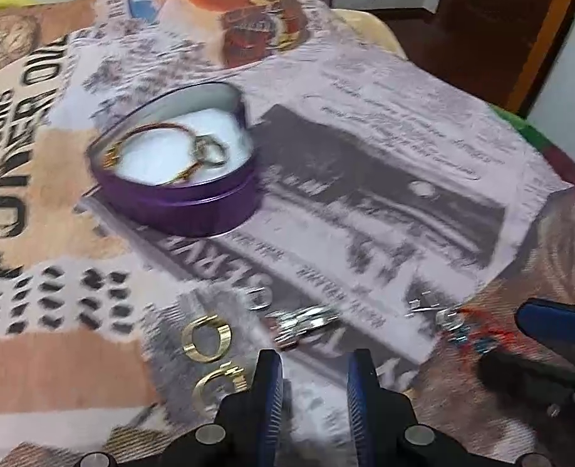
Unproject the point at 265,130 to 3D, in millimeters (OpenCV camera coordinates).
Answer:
(-15, -68, 247)

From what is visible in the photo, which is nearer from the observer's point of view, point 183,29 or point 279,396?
point 279,396

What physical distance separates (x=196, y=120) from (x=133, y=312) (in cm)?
12.0

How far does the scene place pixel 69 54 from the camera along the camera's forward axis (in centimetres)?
29.1

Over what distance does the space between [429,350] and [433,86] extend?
9.55 inches

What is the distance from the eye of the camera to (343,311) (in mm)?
162

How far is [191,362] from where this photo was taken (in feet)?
0.485

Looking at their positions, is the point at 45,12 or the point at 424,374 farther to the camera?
the point at 45,12

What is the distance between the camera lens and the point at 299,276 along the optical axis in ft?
0.569

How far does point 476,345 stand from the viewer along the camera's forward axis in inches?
5.84

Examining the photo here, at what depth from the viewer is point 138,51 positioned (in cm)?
29.8

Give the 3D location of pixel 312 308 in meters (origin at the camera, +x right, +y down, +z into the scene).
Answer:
(0.011, 0.032, 0.164)

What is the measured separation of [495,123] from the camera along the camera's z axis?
0.904ft

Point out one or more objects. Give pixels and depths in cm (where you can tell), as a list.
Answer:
- gold bracelet (166, 150)
- silver ring (304, 325)
- heart-shaped purple tin (176, 188): 17.1 cm

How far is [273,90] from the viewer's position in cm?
27.6

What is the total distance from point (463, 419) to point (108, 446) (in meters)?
0.133

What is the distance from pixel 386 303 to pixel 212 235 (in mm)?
92

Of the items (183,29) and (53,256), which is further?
(183,29)
